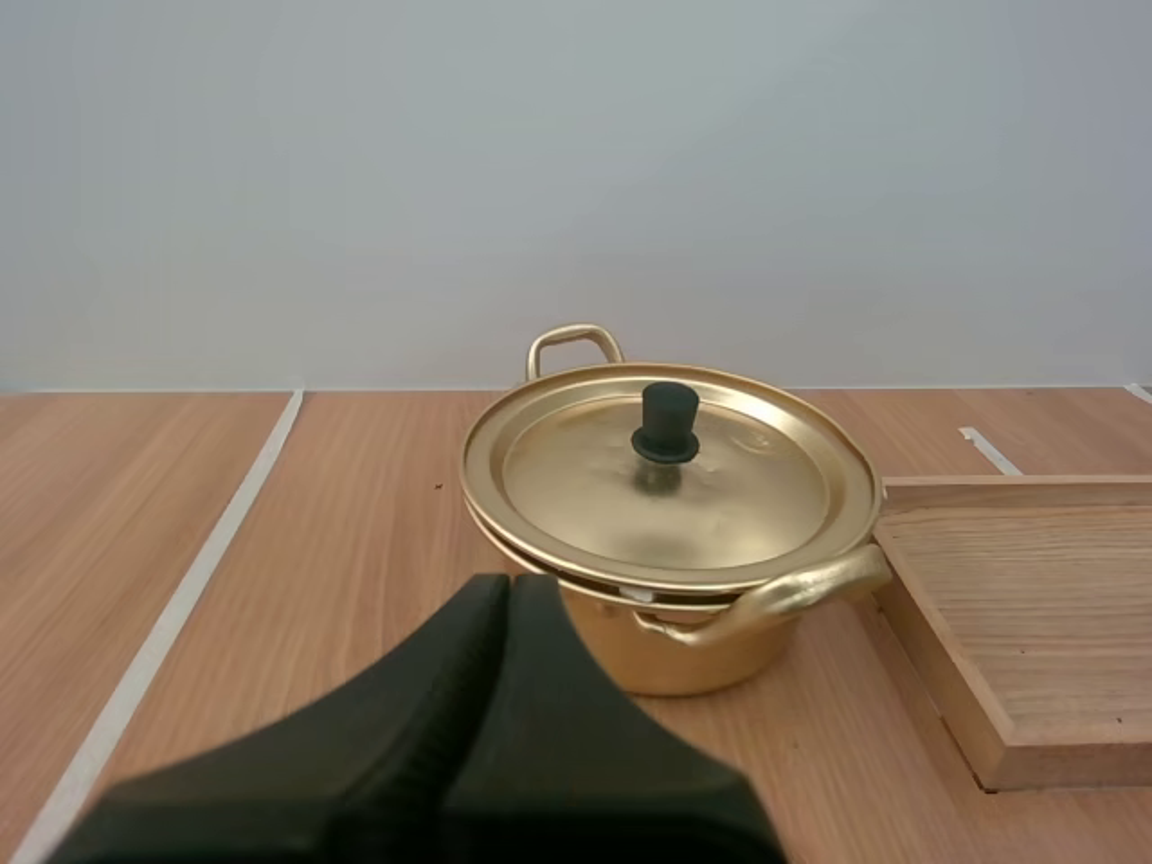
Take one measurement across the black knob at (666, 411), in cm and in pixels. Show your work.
True size ~ 3.2 cm
Opposite edges: (666, 382), (666, 463)
Size in pixels = 463 - 382 = 81 px
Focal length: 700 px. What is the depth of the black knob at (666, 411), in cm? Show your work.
Depth = focal length * true size / size in pixels = 700 * 3.2 / 81 = 27.7 cm
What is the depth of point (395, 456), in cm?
42.0
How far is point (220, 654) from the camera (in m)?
0.287
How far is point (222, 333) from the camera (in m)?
0.461
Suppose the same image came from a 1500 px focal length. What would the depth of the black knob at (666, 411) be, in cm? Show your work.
Depth = focal length * true size / size in pixels = 1500 * 3.2 / 81 = 59.3 cm
